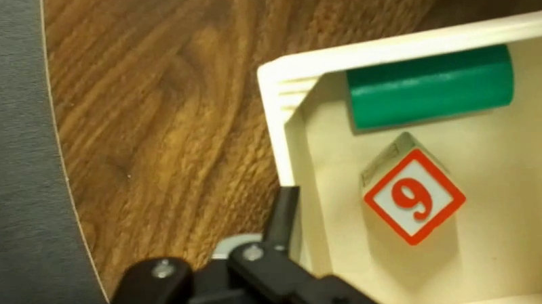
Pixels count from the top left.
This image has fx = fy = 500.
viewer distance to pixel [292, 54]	8.3 inches
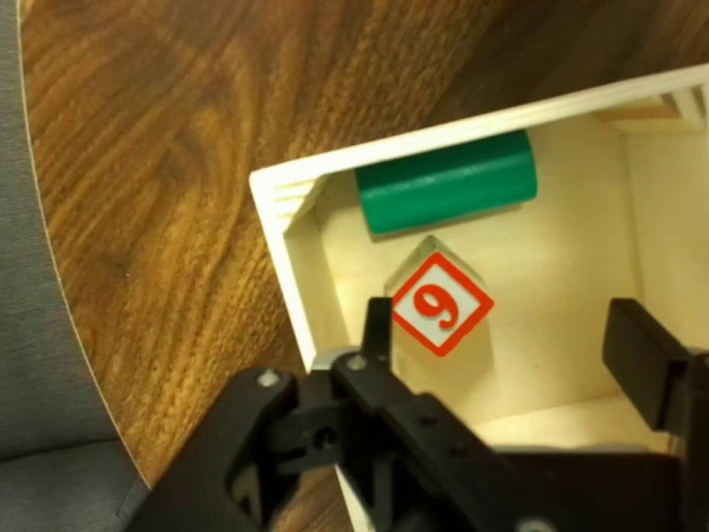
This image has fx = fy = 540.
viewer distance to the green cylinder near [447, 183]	7.2 inches
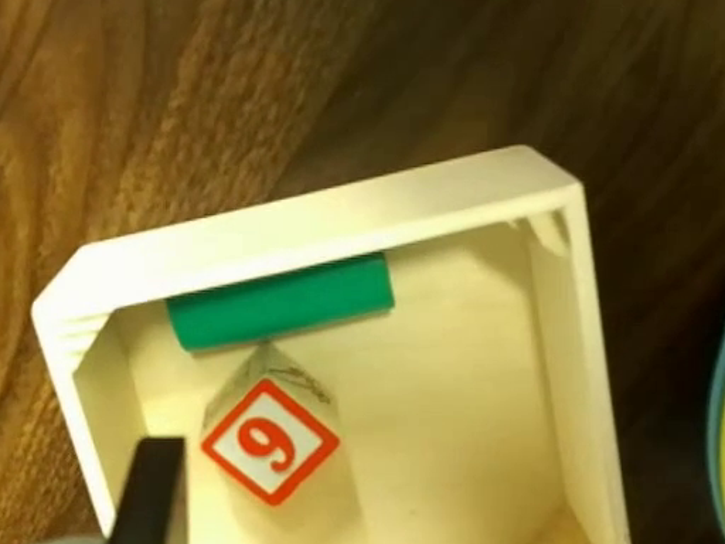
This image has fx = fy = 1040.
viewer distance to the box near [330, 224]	10.5 inches
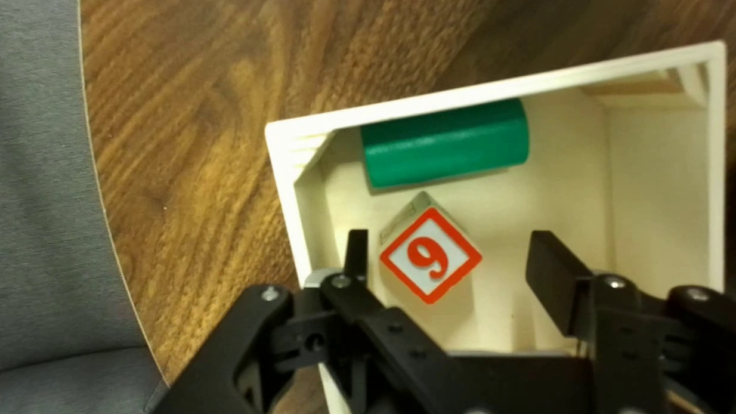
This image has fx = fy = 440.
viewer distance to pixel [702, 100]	5.4 inches
